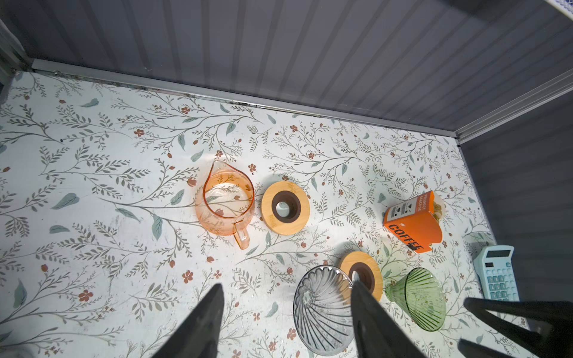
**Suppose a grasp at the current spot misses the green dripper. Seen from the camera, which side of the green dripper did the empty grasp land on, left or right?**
left

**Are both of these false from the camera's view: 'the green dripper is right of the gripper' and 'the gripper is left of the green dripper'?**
no

